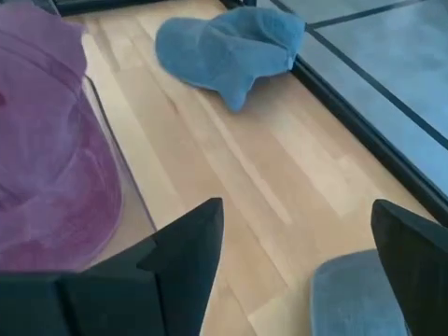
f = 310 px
Operator: how much left or right till im lined up with the maroon cap near 47,192
Roughly is fine.
Robot: Left 169 mm
Operator: how much left or right till im lined up with the grey cap near 225,50
Roughly is fine.
Robot: Left 65 mm
Operator: What is the depth gap between the gripper fingertips and the grey cap near 225,50, along the approach direction only? Roughly is fine.
Robot: 303 mm
Operator: How far ahead, along the approach direction, is the maroon cap near 47,192 from the gripper fingers? Roughly is fine.
Robot: 98 mm
Operator: wrist camera: gripper needs up or down to point at the grey cap near 225,50?
Robot: Up
